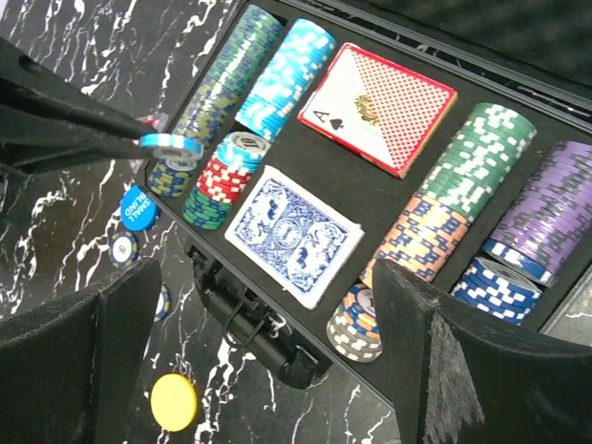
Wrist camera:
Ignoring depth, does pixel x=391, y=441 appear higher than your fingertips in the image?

Nope.

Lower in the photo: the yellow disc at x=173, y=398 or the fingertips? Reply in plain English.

In the photo, the yellow disc at x=173, y=398 appears lower than the fingertips.

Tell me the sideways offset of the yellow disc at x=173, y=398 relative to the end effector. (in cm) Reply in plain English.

About 9.7 centimetres to the left, I think.

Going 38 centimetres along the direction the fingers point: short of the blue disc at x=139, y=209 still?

Nope

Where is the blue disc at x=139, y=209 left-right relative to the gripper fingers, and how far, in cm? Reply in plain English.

About 14.3 centimetres to the left.

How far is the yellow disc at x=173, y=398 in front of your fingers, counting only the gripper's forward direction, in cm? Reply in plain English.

3.8 centimetres from the fingertips.

